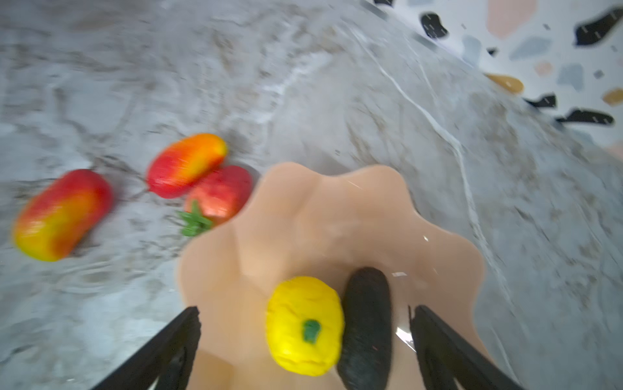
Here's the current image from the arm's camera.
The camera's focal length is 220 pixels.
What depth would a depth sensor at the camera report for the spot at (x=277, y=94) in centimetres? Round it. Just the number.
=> 28
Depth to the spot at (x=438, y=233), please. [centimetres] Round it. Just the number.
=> 19
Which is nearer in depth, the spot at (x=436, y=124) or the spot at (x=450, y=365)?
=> spot at (x=450, y=365)
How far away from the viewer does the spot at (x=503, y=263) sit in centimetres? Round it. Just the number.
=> 25
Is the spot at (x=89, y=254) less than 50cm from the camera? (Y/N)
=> Y
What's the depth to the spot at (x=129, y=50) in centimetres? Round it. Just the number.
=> 28
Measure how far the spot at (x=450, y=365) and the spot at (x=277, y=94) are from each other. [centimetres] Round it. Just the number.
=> 29
